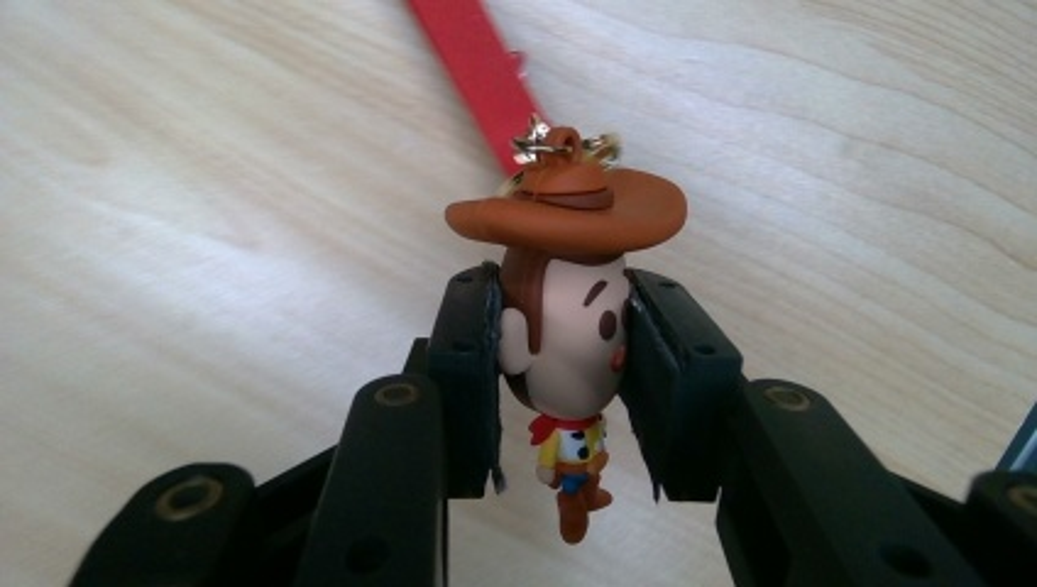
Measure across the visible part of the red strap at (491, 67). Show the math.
Actual span ≈ 2.1 cm
Opposite edges: (456, 89), (519, 51)
Apparent span = √((519 - 456)² + (89 - 51)²) = 74 px
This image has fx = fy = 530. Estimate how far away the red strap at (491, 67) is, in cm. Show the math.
Distance = focal length · actual span / apparent span = 530 · 2.1 / 74 = 15.0 cm
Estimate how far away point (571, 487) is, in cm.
9.8
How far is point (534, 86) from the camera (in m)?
0.15
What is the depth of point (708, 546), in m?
0.16
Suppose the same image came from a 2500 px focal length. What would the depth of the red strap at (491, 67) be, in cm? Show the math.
Distance = focal length · actual span / apparent span = 2500 · 2.1 / 74 = 70.9 cm
